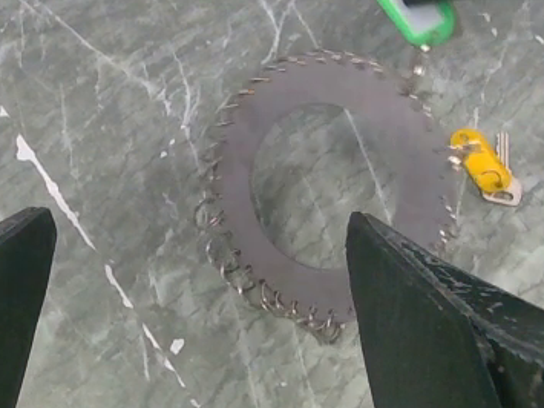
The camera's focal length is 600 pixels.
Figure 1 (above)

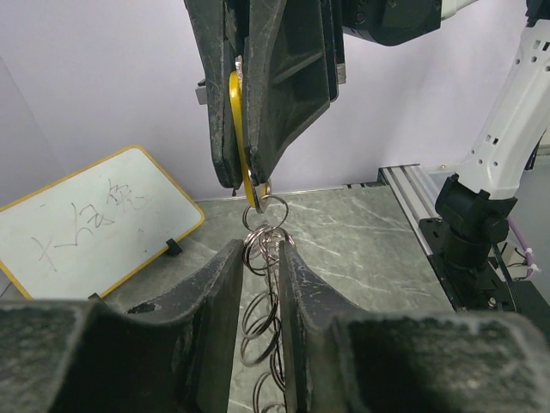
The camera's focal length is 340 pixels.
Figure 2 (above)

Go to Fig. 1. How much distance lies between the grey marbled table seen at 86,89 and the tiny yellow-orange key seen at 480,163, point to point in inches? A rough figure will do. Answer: 10 in.
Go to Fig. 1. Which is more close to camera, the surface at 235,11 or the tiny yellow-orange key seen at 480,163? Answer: The tiny yellow-orange key seen at 480,163.
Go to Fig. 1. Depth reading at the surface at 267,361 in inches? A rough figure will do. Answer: 13 in.
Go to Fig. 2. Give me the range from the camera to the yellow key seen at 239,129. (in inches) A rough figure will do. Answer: 4 in.
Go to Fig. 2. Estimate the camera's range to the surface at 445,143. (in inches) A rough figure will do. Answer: 29 in.
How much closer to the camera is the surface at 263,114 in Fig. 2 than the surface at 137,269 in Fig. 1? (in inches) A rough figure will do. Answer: 9 in.
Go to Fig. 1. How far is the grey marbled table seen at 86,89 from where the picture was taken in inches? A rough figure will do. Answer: 16 in.
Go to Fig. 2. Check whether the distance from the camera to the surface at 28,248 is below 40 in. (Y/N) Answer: Y.
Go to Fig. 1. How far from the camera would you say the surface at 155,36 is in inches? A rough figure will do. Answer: 17 in.
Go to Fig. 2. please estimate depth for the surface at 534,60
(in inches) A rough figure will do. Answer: 14 in.
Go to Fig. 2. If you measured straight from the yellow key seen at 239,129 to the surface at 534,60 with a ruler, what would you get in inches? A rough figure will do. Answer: 16 in.
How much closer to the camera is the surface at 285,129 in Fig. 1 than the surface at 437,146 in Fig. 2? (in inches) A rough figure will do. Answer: 14 in.
